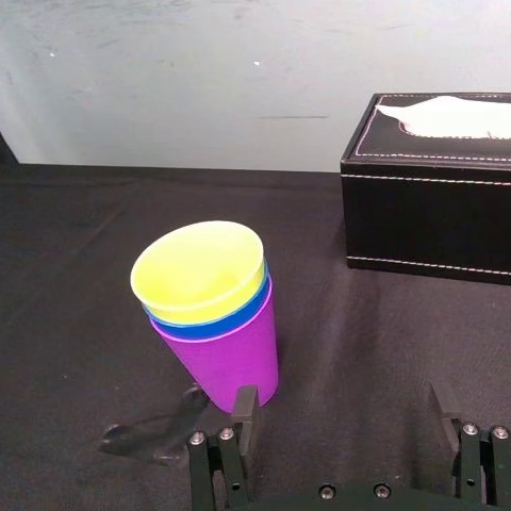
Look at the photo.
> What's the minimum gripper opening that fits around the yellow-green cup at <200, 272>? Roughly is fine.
Roughly 6 cm.
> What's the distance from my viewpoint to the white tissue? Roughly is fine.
Roughly 30 cm.
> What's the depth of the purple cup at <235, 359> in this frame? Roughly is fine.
Roughly 21 cm.
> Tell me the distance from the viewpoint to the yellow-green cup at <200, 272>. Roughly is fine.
Roughly 23 cm.
